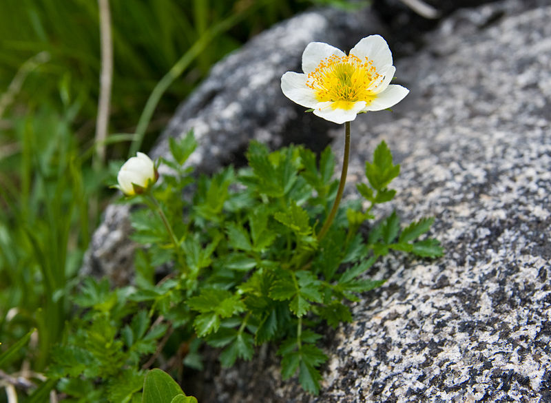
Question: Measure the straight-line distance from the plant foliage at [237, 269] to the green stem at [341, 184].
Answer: 3.7cm.

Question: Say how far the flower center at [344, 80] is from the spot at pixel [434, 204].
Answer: 4.9cm.

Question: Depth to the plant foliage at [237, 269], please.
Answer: 19.6cm.

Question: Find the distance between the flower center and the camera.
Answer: 18.7cm.

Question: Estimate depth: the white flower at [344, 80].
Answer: 18.7cm.

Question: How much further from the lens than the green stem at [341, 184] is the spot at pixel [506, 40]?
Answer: 8.6cm.

